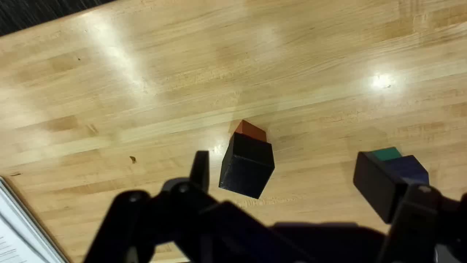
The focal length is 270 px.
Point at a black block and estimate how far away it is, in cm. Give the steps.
Location: (247, 169)
Edge pixels: (239, 193), (256, 139)
Size in the image = √((256 - 239)² + (193 - 139)²) = 57 px
Actual size ≈ 9.0 cm
Depth = focal length · actual size / size in the image = 270 · 9.0 / 57 = 42.6 cm
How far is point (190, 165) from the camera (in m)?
0.542
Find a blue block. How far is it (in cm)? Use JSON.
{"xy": [406, 165], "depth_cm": 43.1}
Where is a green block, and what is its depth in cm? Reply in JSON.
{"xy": [386, 153], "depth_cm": 47.9}
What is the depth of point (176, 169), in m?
0.549
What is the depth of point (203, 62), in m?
0.444
